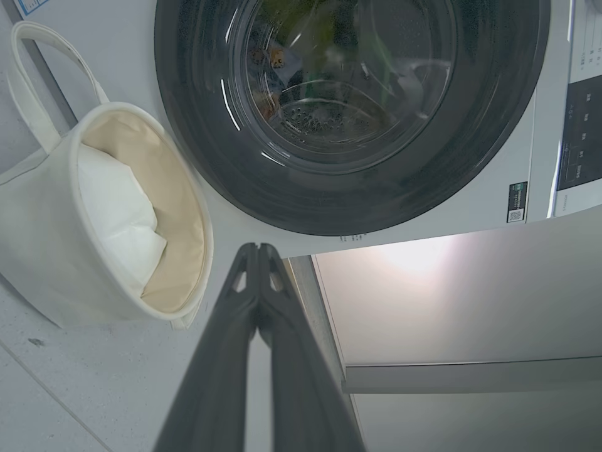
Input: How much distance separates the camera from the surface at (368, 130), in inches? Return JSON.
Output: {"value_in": 19.0}
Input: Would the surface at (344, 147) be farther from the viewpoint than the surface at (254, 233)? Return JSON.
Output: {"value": false}
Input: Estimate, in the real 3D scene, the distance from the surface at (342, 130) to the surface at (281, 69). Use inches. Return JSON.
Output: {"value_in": 5.3}
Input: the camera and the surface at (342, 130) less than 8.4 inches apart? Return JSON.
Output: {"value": false}
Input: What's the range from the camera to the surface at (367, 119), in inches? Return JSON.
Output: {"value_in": 18.9}
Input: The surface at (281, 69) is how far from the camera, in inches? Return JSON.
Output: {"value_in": 18.7}
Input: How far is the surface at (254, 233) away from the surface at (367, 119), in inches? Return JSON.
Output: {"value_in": 10.9}
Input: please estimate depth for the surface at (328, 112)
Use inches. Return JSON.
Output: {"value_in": 19.8}
